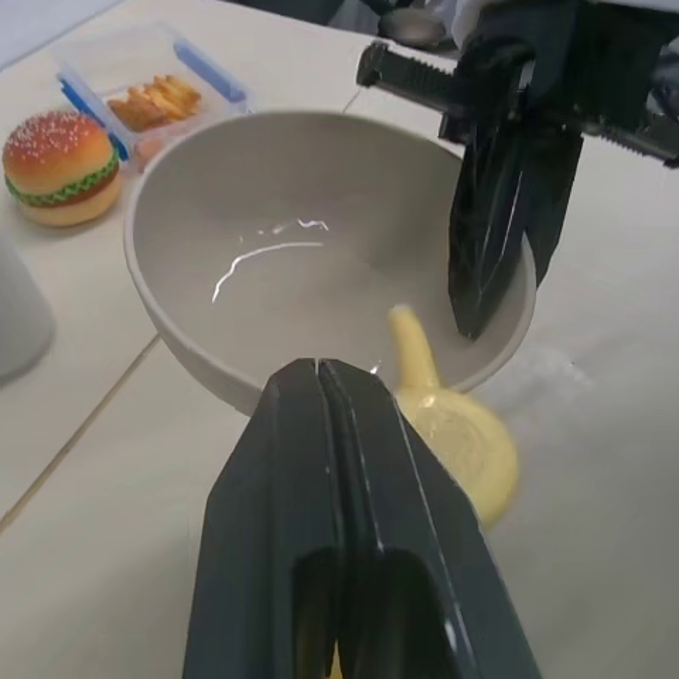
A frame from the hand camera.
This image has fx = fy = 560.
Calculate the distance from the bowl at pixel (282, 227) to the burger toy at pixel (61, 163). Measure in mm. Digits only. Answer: 248
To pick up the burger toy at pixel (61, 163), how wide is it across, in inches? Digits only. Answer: 3.2
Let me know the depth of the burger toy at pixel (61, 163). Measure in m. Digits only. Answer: 0.392
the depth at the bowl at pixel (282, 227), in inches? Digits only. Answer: 8.6
